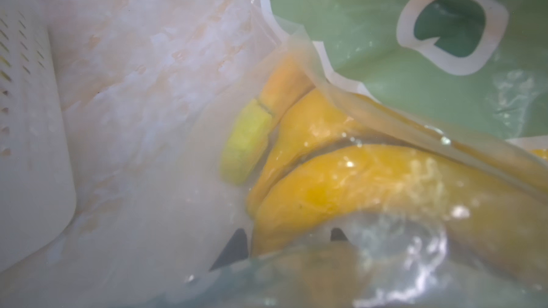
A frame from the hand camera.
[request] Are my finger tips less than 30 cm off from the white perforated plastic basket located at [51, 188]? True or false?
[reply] true
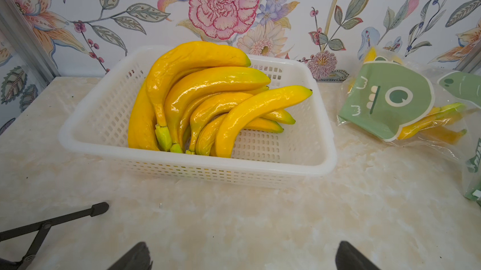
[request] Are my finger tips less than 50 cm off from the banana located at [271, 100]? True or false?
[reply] true
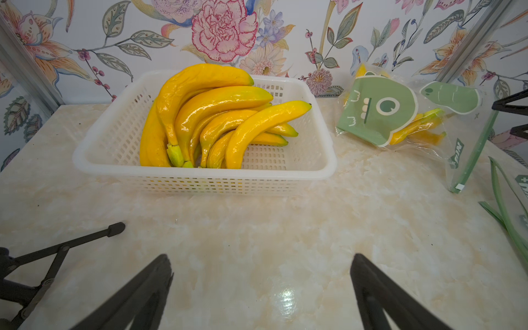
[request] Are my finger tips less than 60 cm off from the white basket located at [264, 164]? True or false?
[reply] true
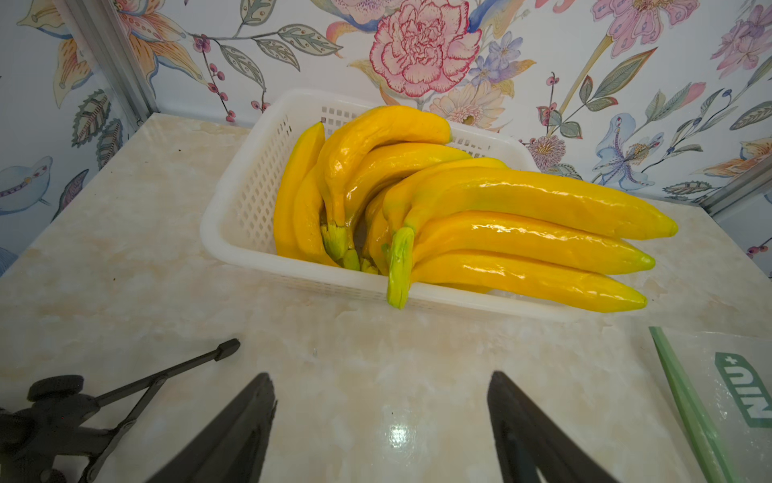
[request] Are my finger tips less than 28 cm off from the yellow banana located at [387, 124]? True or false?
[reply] true
